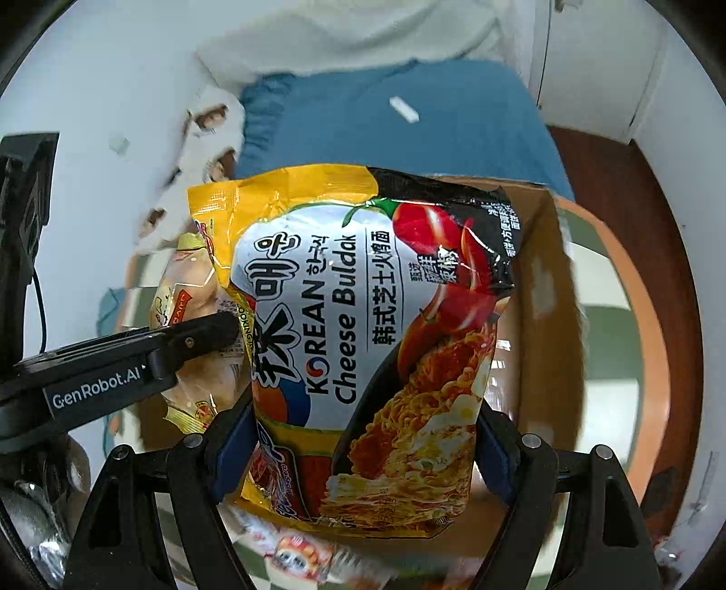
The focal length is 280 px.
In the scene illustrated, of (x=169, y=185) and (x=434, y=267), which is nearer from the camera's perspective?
(x=434, y=267)

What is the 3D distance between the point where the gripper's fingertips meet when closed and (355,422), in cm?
5.1

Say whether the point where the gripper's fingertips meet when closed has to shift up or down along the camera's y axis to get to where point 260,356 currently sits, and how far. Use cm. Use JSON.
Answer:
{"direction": "up", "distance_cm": 2.2}

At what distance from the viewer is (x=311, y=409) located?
0.258ft

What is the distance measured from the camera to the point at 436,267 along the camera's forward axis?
0.075 meters

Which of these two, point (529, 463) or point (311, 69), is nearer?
point (529, 463)

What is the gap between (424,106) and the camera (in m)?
0.726

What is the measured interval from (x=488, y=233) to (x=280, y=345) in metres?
0.071

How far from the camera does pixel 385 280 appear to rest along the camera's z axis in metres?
0.074

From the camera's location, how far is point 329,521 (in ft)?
0.298

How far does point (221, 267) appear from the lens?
82 mm

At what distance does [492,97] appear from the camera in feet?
2.199

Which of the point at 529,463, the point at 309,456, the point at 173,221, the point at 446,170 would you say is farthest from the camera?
the point at 173,221

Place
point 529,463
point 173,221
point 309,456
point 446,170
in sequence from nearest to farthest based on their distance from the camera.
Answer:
point 529,463 < point 309,456 < point 446,170 < point 173,221

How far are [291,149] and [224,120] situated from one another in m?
0.387

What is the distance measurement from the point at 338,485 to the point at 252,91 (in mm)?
1449

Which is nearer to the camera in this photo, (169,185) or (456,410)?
(456,410)

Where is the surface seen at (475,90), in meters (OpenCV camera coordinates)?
(0.400, -0.751, 0.696)

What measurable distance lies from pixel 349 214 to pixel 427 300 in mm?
34

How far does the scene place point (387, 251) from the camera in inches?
3.00

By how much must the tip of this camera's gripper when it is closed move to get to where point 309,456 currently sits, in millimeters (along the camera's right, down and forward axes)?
(-17, 12, -48)

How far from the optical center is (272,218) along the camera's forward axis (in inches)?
3.19

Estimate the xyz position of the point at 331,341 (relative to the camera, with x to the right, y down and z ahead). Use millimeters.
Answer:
(-8, 9, 76)

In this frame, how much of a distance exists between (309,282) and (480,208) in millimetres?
60

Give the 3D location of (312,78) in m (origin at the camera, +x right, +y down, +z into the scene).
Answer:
(-0.206, -0.993, 0.906)

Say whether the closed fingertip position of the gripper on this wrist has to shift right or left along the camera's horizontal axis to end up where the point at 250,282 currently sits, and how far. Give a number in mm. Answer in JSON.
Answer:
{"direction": "left", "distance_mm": 33}

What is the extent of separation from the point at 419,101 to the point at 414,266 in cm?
96.5
